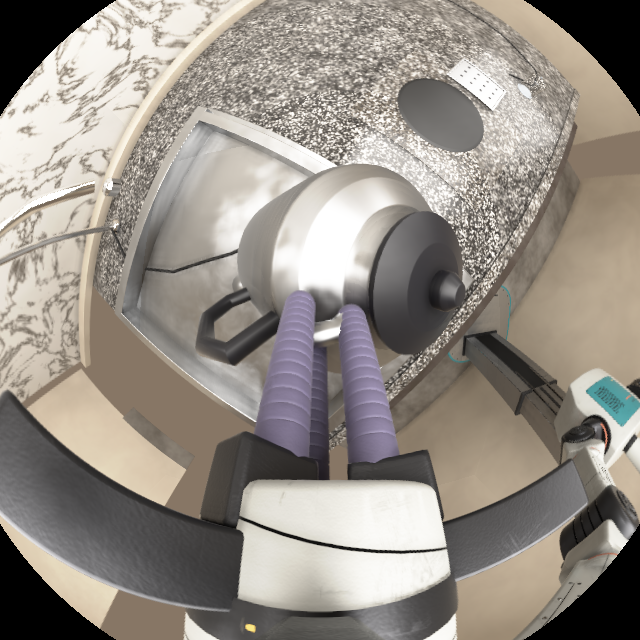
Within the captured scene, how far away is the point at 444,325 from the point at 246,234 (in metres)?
0.21

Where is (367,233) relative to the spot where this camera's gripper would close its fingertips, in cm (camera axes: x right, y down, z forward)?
(2.7, -4.9, -1.4)

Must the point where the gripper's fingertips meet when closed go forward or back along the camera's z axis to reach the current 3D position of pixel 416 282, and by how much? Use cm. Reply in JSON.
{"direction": "back", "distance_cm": 1.8}

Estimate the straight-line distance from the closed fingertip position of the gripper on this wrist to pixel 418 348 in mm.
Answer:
74

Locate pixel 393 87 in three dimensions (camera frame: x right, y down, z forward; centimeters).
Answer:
(19.5, -61.6, 35.7)

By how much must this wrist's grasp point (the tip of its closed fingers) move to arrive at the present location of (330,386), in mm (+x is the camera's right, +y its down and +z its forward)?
(30, 197, 511)

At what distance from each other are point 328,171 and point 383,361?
0.517 ft

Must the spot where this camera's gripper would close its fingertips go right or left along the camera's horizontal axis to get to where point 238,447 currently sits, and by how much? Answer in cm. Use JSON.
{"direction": "left", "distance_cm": 1.9}

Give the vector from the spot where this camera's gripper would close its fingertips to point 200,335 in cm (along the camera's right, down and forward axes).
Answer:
(-8.9, 1.4, 1.2)

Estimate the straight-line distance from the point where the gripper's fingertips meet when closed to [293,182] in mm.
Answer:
475

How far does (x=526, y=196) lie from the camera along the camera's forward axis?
1.333ft

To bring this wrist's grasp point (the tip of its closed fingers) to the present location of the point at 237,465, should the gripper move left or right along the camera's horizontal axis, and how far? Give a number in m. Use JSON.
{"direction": "left", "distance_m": 0.018}

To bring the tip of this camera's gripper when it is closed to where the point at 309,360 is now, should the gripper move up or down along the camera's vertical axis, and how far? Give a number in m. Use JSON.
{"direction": "down", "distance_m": 0.017}

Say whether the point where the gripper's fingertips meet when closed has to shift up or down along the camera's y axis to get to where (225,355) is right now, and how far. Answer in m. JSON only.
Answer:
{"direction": "down", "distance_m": 0.023}

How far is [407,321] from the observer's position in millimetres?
131

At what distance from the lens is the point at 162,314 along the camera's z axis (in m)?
0.64

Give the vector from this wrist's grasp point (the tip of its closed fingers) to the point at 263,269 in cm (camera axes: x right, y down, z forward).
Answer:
(-3.9, -3.2, 0.8)

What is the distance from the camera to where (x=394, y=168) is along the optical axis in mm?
452

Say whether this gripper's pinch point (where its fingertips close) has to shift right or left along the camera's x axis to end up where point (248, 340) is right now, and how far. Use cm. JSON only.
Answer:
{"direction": "left", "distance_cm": 4.5}

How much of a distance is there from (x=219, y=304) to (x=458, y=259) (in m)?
0.22
